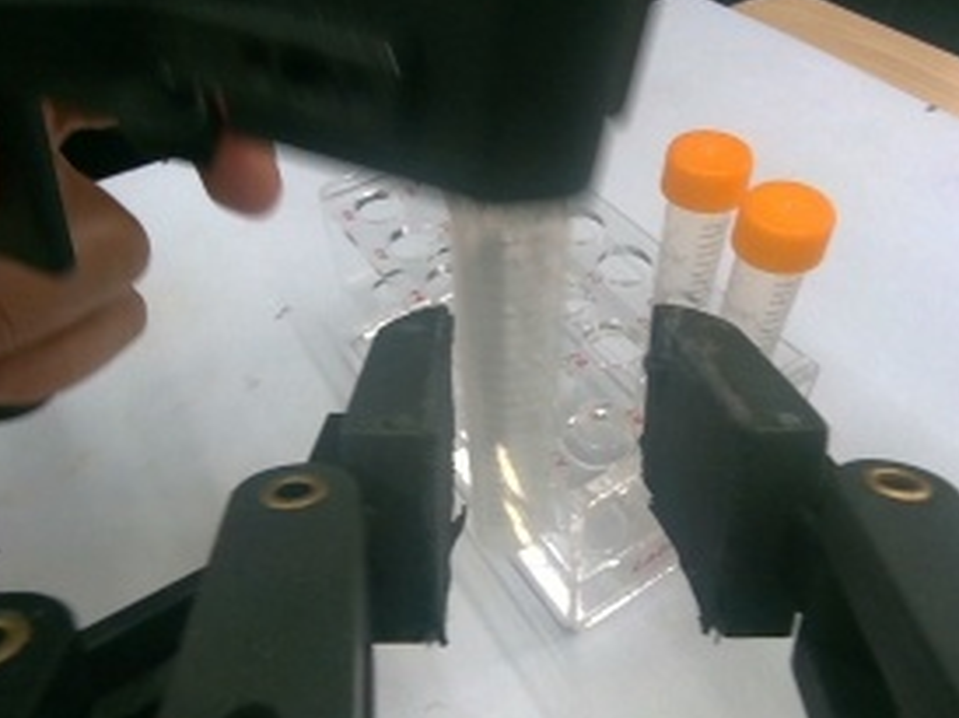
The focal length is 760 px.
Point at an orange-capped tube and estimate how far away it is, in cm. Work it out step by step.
Location: (789, 211)
Edge pixels: (732, 248), (804, 275)
Size in pixels = √((804 - 732)² + (275 - 248)²) = 77 px
Physical size ≈ 1.7 cm
Depth = focal length × physical size / size in pixels = 760 × 1.7 / 77 = 16.8 cm
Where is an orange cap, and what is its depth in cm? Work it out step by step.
Location: (712, 159)
Edge pixels: (665, 162), (747, 179)
Size in pixels = √((747 - 665)² + (179 - 162)²) = 84 px
Physical size ≈ 2.0 cm
Depth = focal length × physical size / size in pixels = 760 × 2.0 / 84 = 18.1 cm
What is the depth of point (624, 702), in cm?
21.5
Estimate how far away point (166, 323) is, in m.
0.327
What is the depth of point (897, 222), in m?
0.352
